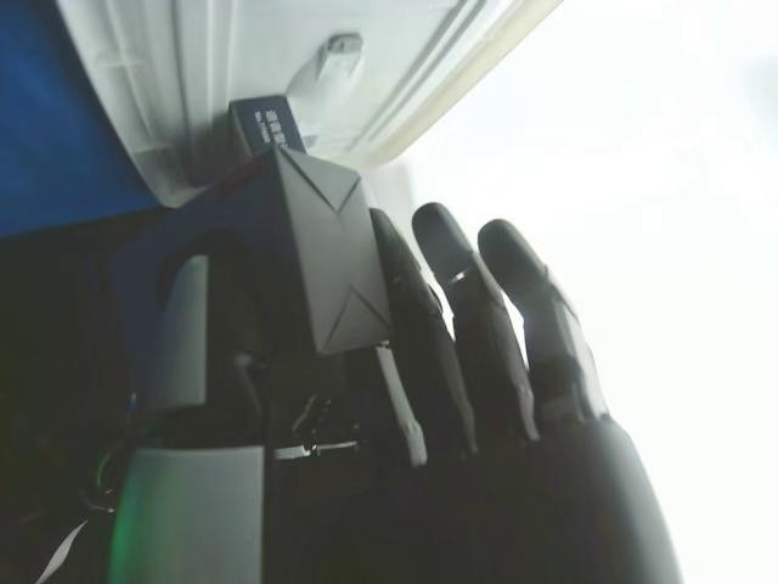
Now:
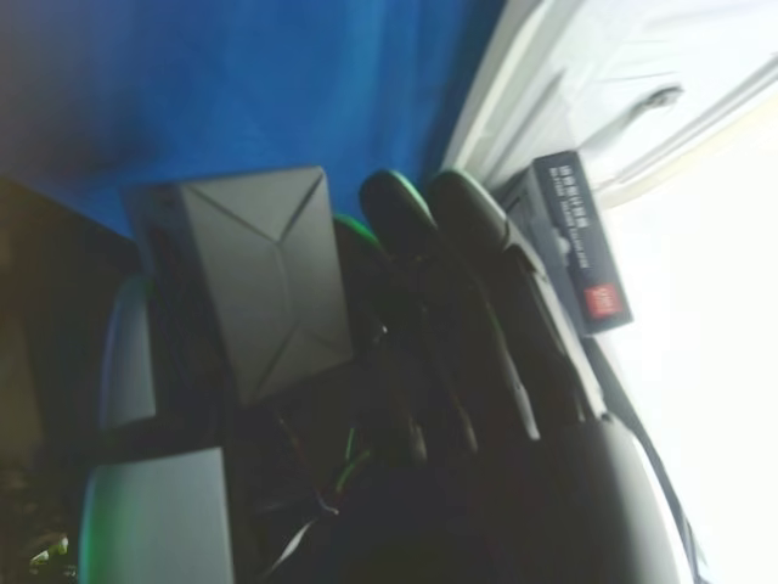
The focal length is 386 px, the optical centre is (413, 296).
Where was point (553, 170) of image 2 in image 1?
[257, 115]
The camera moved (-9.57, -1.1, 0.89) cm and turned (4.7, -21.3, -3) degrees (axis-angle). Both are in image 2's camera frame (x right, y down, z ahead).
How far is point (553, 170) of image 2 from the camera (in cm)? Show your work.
Match in image 1: (257, 115)
Lens distortion: small
Without the rotation = (257, 115) rotated by (-4.7, 21.3, 3) degrees = (418, 160)
Shift in x = 418 − 553 = -135 px
Pixels from centre = 418 − 413 = 5 px
Depth = (focal length × move right − pixels from centre × move ahead) / shift = (386 × (-9.57) − 5 × 0.89) / (-135) = (-3694.02 − 4.45) / (-135) = -3698.47 / (-135) = 27.4 cm
